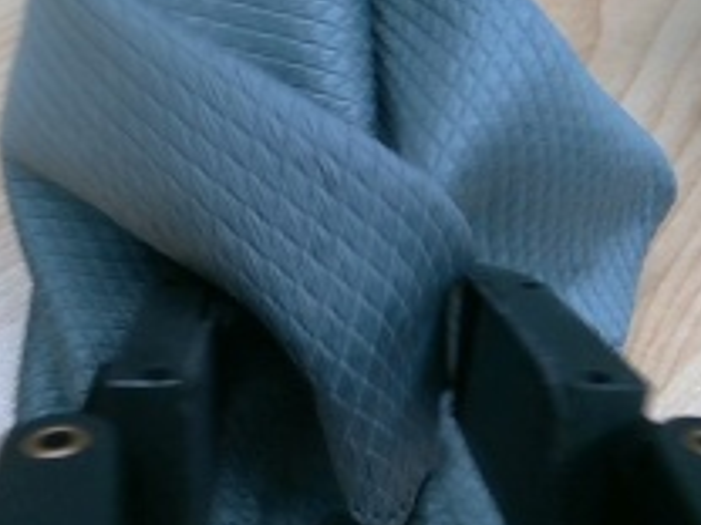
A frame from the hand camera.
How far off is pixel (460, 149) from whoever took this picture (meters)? about 0.094 meters
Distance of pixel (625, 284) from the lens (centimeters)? about 13.8 centimeters
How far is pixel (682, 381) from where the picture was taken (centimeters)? about 14.5 centimeters
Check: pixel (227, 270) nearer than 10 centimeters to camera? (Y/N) Y
